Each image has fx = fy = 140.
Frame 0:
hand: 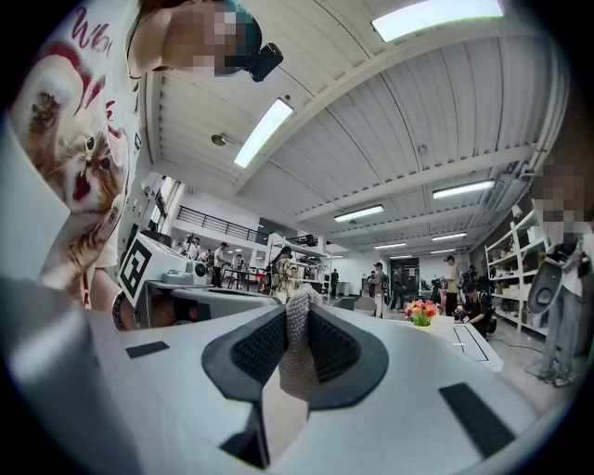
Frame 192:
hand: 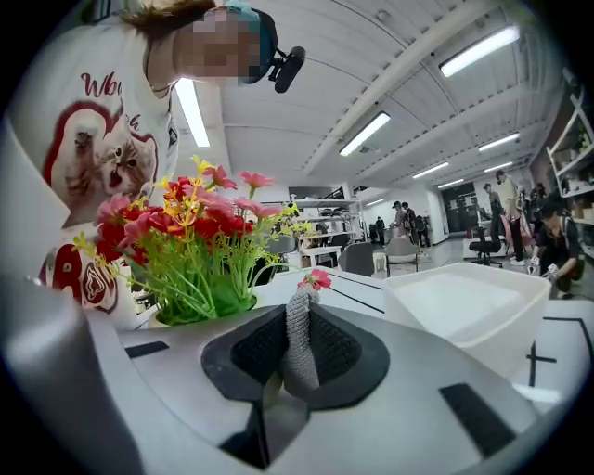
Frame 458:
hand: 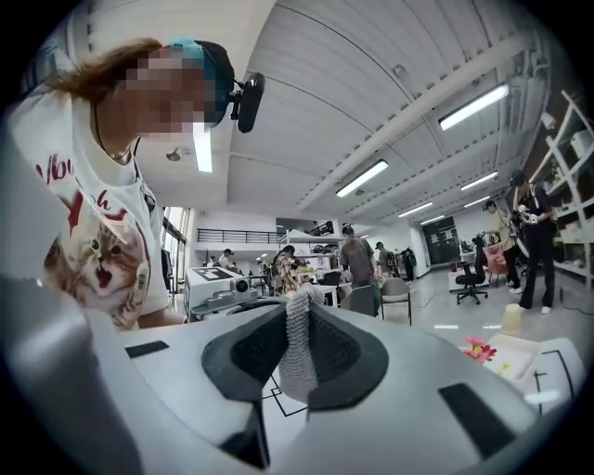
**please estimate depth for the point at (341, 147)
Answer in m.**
About 2.08 m.

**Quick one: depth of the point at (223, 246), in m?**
About 6.15 m.

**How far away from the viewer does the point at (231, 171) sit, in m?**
About 2.35 m.

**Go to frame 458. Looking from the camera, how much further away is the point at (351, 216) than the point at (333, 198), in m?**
About 0.79 m.

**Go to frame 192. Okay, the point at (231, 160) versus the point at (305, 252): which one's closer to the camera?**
The point at (305, 252).

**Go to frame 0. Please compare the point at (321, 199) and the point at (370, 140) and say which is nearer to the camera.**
The point at (370, 140).

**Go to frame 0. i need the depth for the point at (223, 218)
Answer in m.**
About 5.99 m.

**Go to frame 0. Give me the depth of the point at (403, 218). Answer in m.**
About 3.65 m.

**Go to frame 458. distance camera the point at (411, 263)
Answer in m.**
About 4.44 m.

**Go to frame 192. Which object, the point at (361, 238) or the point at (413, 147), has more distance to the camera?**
The point at (361, 238).

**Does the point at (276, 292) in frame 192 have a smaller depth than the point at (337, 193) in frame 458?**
Yes.

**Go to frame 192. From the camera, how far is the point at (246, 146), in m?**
About 2.45 m.

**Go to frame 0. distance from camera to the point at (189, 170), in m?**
About 2.52 m.

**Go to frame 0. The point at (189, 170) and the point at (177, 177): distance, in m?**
About 0.41 m.

